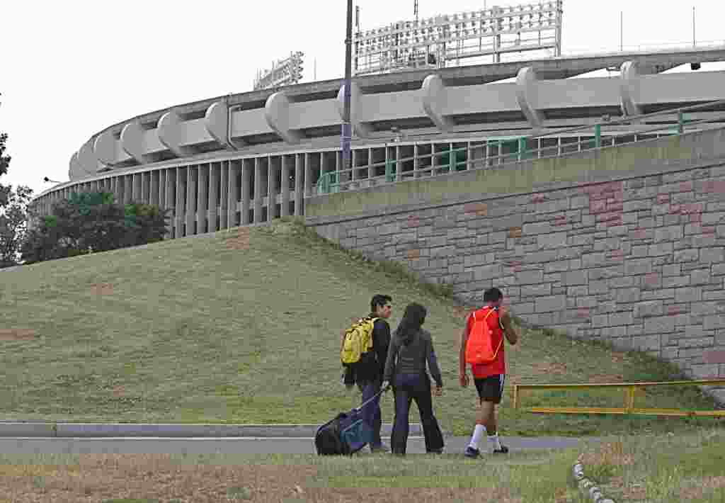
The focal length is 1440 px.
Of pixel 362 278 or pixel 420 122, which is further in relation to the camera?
pixel 420 122

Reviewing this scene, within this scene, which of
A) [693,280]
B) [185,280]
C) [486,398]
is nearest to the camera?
[486,398]

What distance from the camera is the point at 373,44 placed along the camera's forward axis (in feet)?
256

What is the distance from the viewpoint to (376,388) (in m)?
14.1

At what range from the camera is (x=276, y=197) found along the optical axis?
76.1 m

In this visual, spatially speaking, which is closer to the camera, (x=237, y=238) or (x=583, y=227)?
(x=583, y=227)

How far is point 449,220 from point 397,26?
4786 cm

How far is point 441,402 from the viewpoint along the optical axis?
843 inches

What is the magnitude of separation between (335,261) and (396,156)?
129 feet

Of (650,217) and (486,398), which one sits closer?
(486,398)

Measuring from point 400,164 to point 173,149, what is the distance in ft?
151

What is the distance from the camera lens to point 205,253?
105 ft

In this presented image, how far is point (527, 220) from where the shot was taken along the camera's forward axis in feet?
92.7

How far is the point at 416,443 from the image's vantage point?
17.2 m

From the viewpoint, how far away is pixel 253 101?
244 feet

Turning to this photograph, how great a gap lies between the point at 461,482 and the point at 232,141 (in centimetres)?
6615

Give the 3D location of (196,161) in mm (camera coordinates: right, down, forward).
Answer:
(-8983, -4884, 77688)

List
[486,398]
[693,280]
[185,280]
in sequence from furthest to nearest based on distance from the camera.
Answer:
[185,280], [693,280], [486,398]

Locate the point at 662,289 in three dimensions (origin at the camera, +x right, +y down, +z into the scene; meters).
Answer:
(5.30, 0.67, 25.38)

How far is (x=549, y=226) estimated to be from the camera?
27.7 m

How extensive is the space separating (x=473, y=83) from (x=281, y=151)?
10.7 m

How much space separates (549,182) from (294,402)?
353 inches

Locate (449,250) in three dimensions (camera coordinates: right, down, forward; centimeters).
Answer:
(180, -2, 2977)
